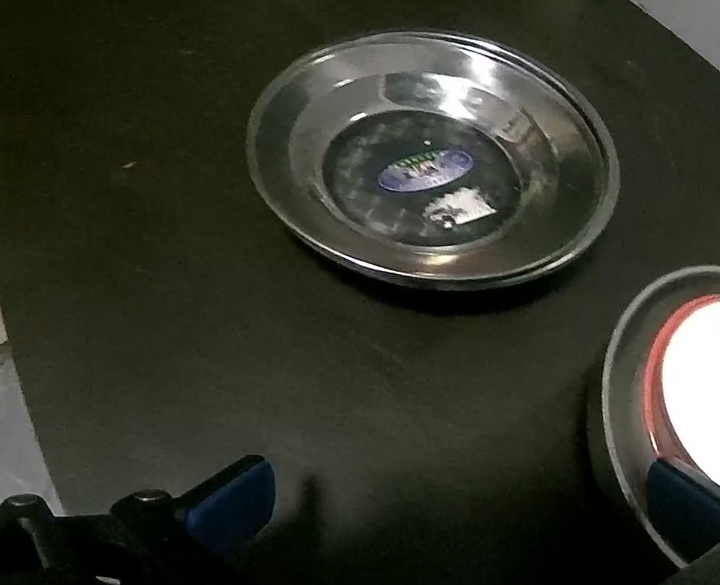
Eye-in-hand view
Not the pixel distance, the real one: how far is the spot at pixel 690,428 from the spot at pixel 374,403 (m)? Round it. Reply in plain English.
Estimated: 0.11 m.
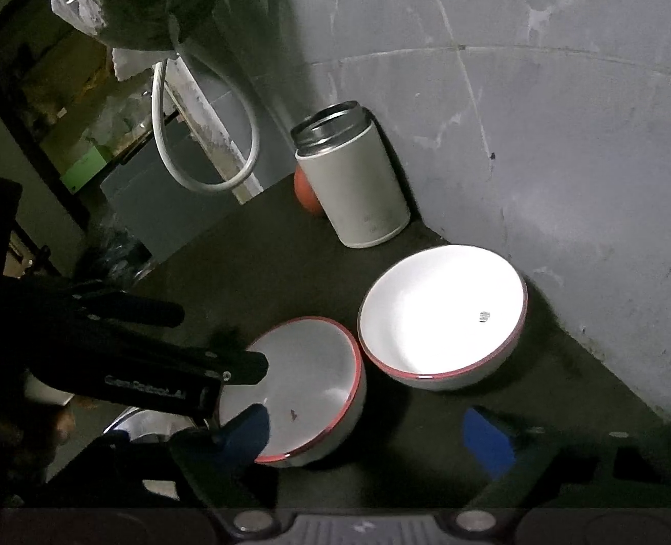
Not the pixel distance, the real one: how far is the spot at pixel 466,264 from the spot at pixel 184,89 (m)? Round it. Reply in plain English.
Estimated: 0.68 m.
